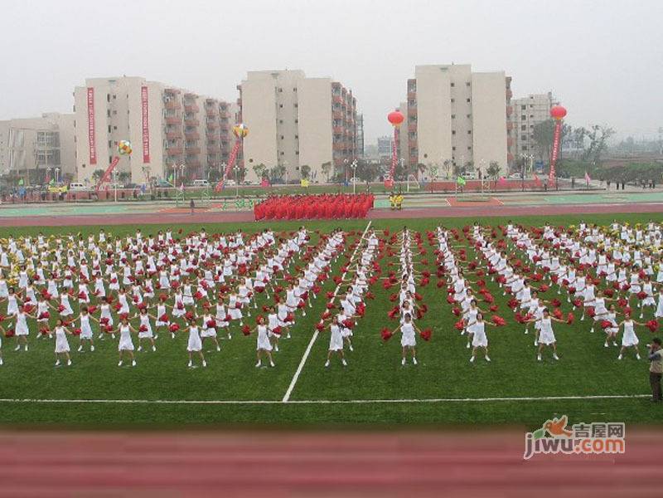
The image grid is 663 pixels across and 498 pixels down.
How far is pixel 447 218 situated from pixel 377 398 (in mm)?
32954

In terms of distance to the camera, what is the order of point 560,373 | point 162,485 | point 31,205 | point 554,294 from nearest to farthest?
point 162,485, point 560,373, point 554,294, point 31,205

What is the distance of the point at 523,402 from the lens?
44.0ft

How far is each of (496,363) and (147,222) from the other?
36370 mm

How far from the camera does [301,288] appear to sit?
21.8 meters

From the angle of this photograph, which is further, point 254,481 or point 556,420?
point 556,420

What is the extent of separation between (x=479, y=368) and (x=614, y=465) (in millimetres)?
9334

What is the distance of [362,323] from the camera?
65.7ft

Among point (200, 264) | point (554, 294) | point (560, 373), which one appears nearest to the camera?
point (560, 373)

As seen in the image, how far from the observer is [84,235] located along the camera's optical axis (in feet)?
136

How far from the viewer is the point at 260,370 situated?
1614 cm

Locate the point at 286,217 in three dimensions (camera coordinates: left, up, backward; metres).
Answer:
(2.73, 1.88, -47.62)

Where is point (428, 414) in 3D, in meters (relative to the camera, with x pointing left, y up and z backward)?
(-1.59, -2.73, -13.01)

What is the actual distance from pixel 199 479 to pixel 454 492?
1.98 meters

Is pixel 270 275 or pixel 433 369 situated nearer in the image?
pixel 433 369

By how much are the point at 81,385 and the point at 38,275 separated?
13.1 metres

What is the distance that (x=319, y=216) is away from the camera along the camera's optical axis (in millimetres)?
47594

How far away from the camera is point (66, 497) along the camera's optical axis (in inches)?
233

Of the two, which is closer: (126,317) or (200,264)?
(126,317)

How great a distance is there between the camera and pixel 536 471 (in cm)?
620

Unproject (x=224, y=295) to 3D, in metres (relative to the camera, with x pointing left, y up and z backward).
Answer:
(2.84, -1.24, -20.89)

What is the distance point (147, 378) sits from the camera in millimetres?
15828

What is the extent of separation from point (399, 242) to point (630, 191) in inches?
1800
